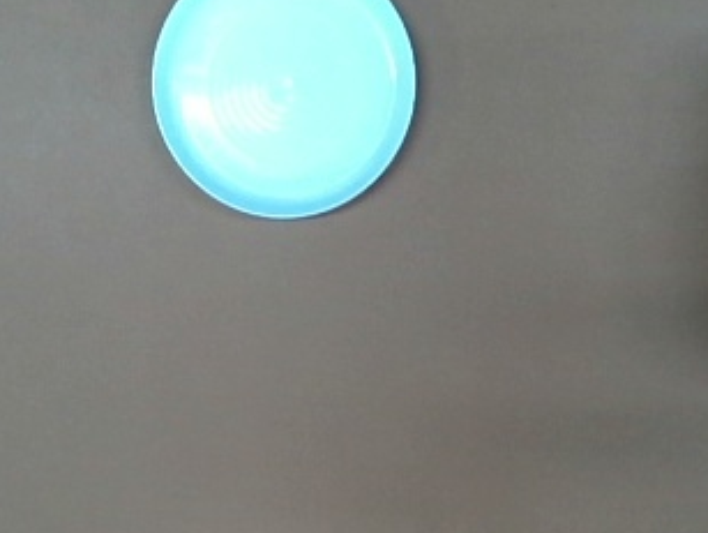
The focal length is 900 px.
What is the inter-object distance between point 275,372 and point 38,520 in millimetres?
227

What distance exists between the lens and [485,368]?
0.671 meters

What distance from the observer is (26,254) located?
669 millimetres

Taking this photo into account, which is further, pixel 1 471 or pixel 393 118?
pixel 1 471

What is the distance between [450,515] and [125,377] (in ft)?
0.894

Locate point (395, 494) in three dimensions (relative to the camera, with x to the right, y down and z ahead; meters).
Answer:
(0.032, 0.177, 0.682)

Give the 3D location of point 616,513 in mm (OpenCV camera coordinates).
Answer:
(203, 191, 680)

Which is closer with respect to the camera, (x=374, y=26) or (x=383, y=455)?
(x=374, y=26)

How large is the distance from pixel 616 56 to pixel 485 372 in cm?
24.5

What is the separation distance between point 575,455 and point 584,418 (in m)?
0.030

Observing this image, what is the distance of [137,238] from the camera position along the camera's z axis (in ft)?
2.187

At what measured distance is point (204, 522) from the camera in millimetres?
687

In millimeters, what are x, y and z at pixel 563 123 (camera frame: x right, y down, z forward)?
(150, -101, 652)

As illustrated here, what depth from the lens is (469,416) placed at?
26.57 inches

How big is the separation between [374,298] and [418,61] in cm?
17.4

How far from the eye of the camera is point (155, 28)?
0.652m

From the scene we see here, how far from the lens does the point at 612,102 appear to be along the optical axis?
2.134 feet

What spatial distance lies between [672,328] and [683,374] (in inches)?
1.44

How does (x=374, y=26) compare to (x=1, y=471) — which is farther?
(x=1, y=471)

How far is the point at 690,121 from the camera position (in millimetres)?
651

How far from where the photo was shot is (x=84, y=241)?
26.29 inches
